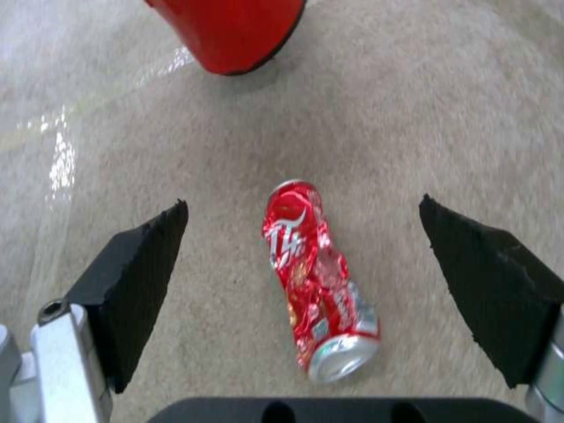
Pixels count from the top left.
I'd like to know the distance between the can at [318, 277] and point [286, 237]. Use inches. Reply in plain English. The vector from the can at [318, 277] to point [286, 237] has a length of 1.6 in.
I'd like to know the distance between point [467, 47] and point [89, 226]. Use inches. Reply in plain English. The vector from point [467, 47] to point [89, 226] has a length of 20.1 in.
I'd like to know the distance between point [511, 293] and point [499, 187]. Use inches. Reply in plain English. The vector from point [511, 293] to point [499, 187] has a length of 9.9 in.
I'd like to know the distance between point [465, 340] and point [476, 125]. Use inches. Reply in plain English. The vector from point [465, 340] to point [476, 125] has a length of 7.1 in.
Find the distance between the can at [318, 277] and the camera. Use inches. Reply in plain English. The camera sees the can at [318, 277] at a depth of 9.3 in.
